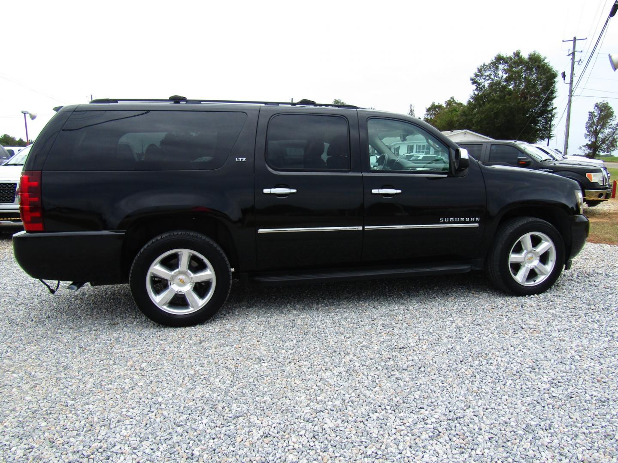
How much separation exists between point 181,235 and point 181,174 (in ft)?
1.59

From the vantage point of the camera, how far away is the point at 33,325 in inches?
145

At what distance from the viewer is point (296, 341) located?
331 centimetres

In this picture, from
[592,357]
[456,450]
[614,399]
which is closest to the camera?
[456,450]

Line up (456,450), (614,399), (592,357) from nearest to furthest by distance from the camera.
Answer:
(456,450), (614,399), (592,357)

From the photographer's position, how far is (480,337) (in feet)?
11.0

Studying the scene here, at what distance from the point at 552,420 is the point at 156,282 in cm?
321

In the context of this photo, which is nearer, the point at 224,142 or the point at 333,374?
the point at 333,374

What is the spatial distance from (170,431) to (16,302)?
117 inches

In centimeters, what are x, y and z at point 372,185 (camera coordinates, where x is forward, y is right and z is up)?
(381, 56, 40)

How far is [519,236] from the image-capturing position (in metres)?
4.16

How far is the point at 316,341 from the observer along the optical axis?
10.8ft

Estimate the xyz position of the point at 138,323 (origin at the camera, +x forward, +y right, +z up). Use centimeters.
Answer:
(370, -144, -78)

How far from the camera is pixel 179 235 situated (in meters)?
3.48

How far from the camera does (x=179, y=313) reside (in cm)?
355

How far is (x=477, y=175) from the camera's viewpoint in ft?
13.4

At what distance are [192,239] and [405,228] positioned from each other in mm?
1846

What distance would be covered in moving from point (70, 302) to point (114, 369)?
172 cm

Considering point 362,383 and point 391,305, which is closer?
point 362,383

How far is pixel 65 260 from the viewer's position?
335 centimetres

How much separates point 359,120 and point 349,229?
3.27ft

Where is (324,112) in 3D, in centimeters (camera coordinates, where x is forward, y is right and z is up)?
(386, 14, 106)

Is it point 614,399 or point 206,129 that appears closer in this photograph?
point 614,399
